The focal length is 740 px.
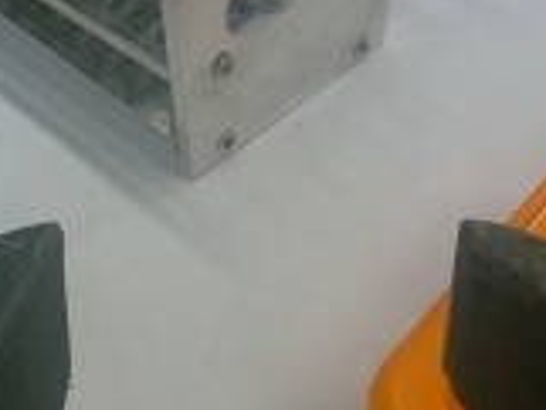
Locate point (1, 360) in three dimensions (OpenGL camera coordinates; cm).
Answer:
(-2.7, -1.6, -7.1)

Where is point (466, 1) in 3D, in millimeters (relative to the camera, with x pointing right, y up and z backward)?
(77, 81, -315)

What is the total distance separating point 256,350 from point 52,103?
0.438ft

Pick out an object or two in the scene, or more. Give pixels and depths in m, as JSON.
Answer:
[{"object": "orange rack", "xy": [415, 404], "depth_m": 0.142}]

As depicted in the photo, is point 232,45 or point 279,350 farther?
point 232,45

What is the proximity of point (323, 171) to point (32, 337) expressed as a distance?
17.8 centimetres

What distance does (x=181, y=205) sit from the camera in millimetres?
243

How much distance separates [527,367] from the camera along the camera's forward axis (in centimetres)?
8.6

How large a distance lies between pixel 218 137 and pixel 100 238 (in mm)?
52

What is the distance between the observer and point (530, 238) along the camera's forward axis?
0.10 meters

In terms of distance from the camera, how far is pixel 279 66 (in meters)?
0.25

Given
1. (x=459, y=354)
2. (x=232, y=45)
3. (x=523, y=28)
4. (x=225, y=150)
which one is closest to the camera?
(x=459, y=354)

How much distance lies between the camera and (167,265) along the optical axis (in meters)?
0.23

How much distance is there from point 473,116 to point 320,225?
0.07 metres

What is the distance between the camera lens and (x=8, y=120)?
27.2 centimetres

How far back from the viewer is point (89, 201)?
0.24 meters

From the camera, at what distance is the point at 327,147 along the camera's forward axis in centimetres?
26.0
